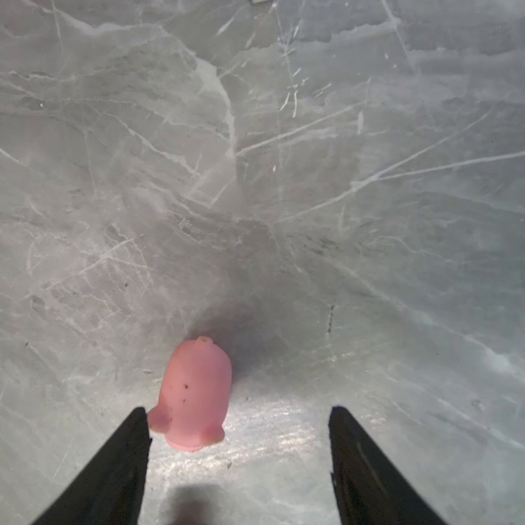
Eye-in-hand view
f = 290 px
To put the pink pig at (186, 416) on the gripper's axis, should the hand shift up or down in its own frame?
Move the gripper down.
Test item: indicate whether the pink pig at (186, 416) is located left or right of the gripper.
Left!
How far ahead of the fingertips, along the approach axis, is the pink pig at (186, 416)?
The pink pig at (186, 416): 0.017 meters.
